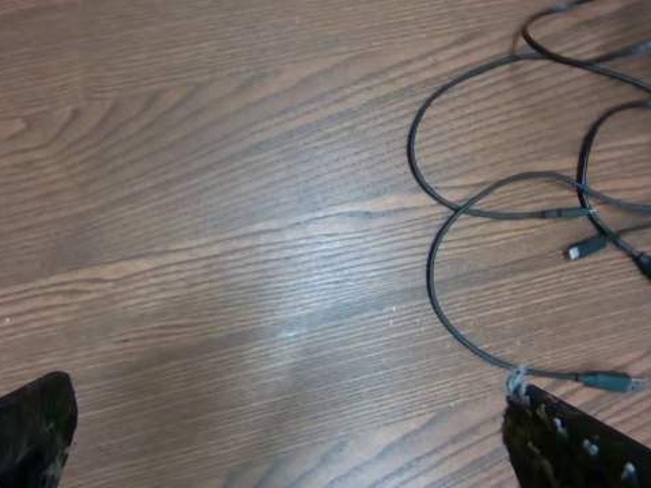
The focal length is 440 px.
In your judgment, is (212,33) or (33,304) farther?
(212,33)

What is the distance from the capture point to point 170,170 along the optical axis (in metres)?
0.324

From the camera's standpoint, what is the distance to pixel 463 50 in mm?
374

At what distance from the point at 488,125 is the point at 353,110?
0.367ft

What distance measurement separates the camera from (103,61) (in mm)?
330

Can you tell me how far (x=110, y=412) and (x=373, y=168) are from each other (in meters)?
0.259

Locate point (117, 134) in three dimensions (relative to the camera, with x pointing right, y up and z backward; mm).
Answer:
(-157, 82, -322)

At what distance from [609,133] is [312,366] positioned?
311 millimetres

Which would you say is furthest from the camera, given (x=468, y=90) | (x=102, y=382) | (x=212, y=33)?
(x=468, y=90)

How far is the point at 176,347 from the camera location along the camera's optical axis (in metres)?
0.304

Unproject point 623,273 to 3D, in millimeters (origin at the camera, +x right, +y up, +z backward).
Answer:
(235, -23, -362)

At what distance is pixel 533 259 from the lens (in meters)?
0.353

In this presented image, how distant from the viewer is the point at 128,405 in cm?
29.4

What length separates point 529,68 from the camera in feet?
1.247

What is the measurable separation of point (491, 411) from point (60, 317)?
0.317m

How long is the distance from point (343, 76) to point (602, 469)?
0.333m

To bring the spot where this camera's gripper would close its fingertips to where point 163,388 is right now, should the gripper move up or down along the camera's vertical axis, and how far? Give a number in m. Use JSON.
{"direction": "down", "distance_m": 0.067}

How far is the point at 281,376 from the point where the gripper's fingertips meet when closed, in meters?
0.226

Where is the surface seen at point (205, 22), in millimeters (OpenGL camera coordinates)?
(-96, 178, -347)

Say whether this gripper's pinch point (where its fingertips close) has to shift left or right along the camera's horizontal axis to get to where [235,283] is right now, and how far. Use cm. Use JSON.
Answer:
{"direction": "left", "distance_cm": 5.9}

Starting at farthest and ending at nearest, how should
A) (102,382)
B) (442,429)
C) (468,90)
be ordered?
1. (468,90)
2. (442,429)
3. (102,382)

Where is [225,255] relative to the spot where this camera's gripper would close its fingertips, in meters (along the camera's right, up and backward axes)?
(-0.066, 0.025, -0.225)

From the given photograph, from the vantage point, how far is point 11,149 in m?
0.309

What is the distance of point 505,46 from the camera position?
0.380 m

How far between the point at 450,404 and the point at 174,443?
0.198 meters

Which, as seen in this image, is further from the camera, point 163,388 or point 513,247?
point 513,247

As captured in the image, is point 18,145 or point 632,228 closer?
point 18,145
